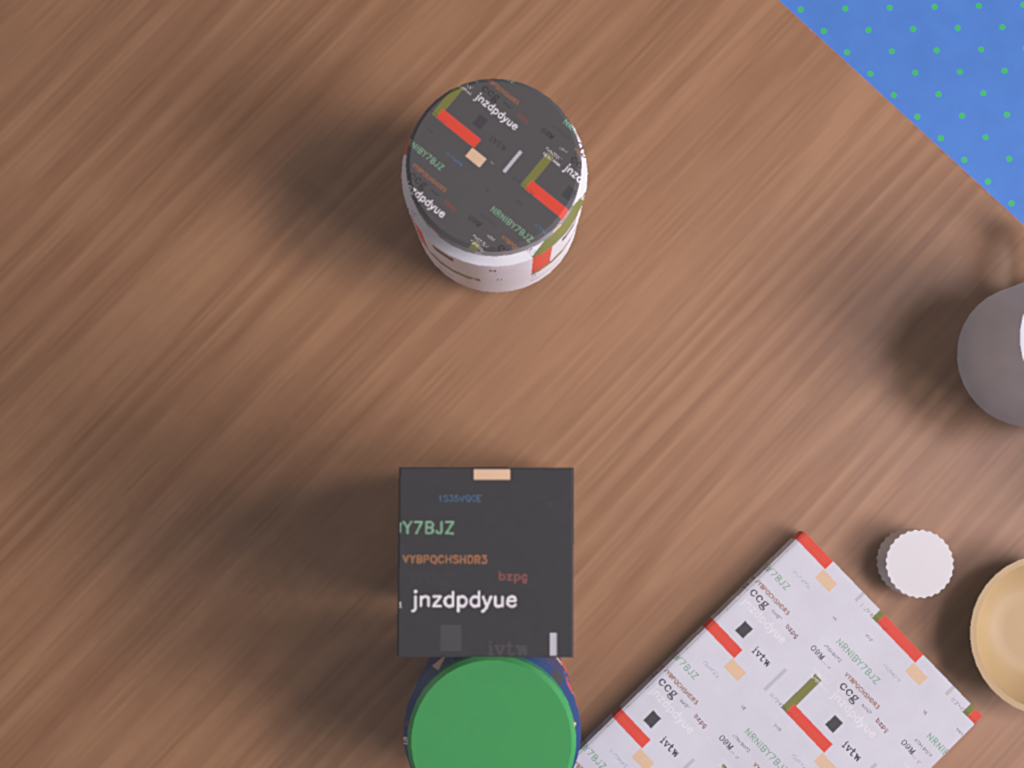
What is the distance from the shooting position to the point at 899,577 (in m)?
0.63

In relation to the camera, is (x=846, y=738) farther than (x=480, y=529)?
Yes

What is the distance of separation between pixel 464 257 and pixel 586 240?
0.11 meters

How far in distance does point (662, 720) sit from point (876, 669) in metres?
0.11

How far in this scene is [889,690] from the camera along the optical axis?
2.065 feet

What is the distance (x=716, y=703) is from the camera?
2.063 feet

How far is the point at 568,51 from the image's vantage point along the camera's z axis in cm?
66.6

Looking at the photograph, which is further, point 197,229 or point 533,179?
point 197,229

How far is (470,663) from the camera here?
0.54 meters

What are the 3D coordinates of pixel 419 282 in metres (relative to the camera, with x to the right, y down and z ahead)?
(-0.049, -0.054, 0.657)

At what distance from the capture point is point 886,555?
632 millimetres

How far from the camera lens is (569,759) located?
53.9cm

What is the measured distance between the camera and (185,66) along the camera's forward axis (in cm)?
66.5

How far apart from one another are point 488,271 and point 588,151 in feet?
0.39

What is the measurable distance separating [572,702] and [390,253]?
25.3cm

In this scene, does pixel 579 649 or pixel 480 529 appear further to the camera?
pixel 579 649

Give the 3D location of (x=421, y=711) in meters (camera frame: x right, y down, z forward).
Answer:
(-0.040, 0.144, 0.540)
